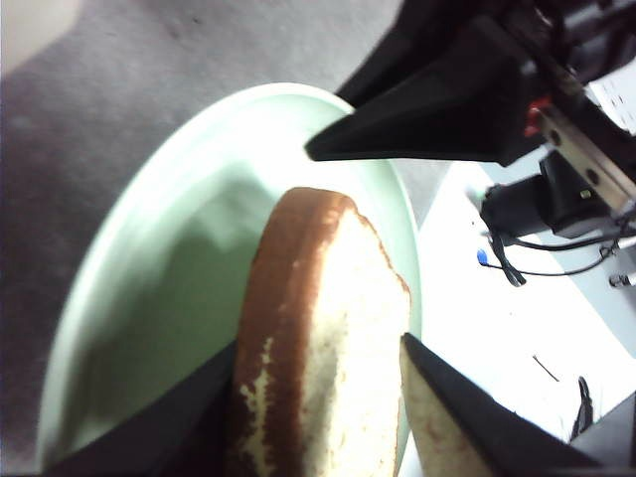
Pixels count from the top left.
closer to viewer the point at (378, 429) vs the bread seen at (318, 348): bread seen at (318, 348)
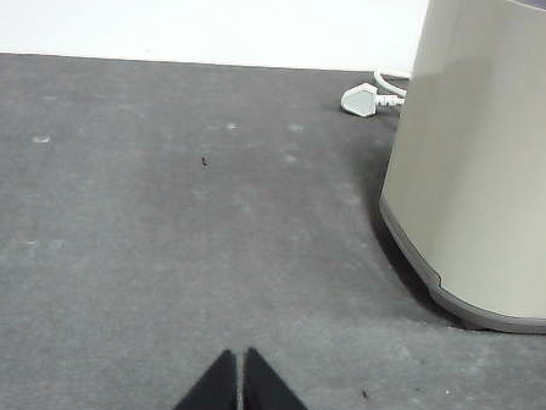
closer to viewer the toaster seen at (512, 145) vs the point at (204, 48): toaster seen at (512, 145)
